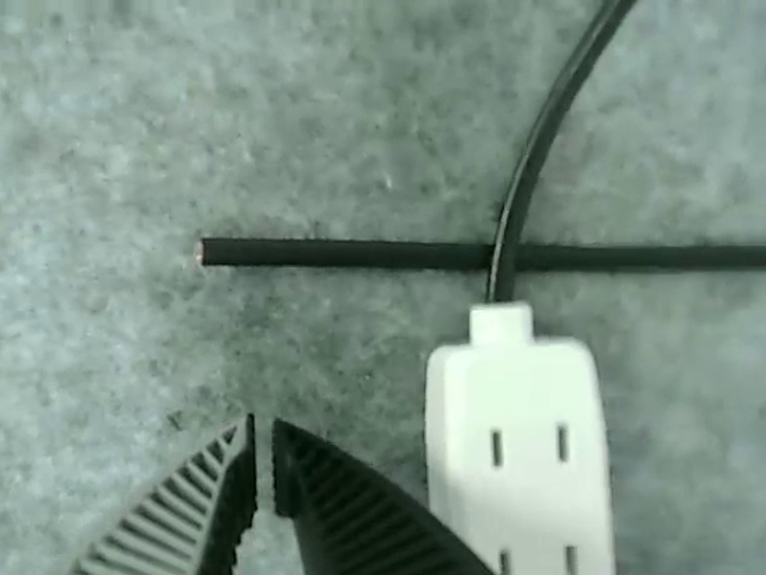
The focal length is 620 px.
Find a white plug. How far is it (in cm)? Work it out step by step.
Pixel: (515, 432)
Edges: (428, 462), (607, 451)
Size in the image = sqrt((607 - 428)^2 + (462 - 451)^2) = 179 px
Actual size ≈ 3.2 cm
Depth = focal length * actual size / size in the image = 620 * 3.2 / 179 = 11.1 cm
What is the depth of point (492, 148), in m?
0.124
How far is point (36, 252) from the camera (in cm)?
12.4
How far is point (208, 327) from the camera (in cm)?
12.7
